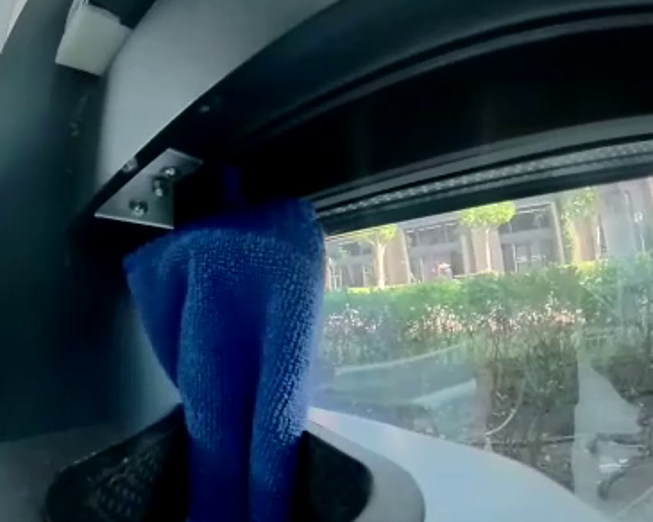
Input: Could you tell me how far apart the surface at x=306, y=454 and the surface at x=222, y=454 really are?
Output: 2.6 centimetres.
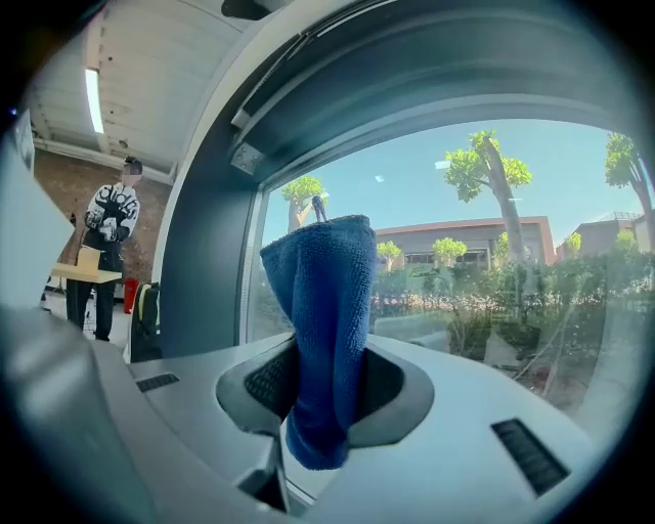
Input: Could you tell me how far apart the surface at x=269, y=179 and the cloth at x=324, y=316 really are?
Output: 25.6 centimetres.
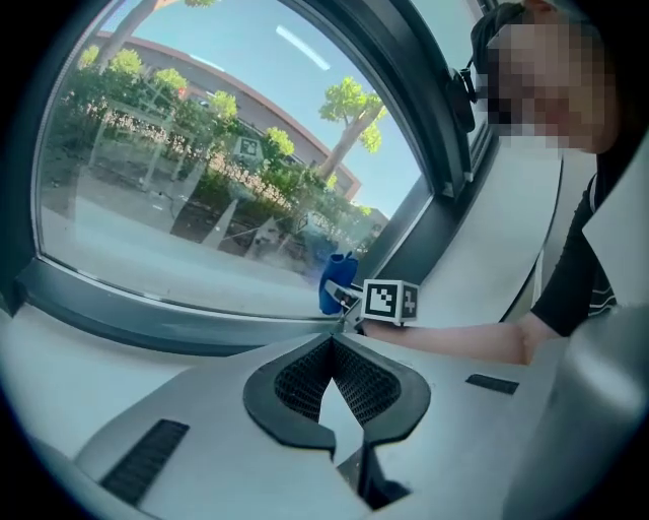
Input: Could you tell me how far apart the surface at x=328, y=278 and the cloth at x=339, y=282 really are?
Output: 2.7 centimetres.
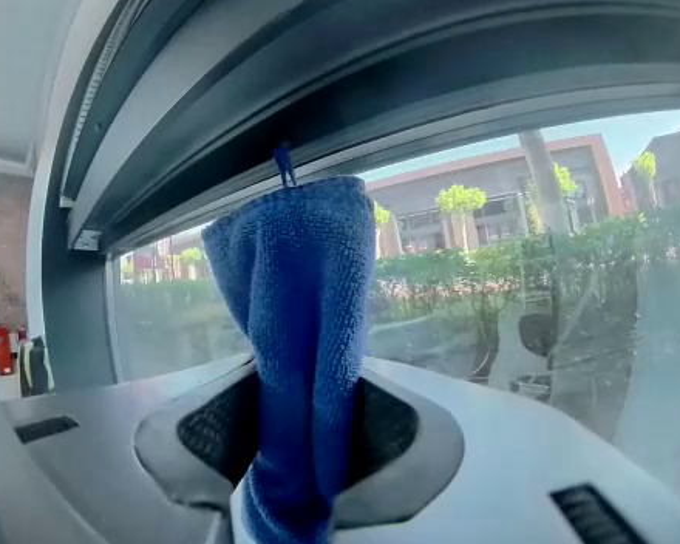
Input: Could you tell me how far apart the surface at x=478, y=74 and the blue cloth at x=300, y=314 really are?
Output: 11.1 centimetres.
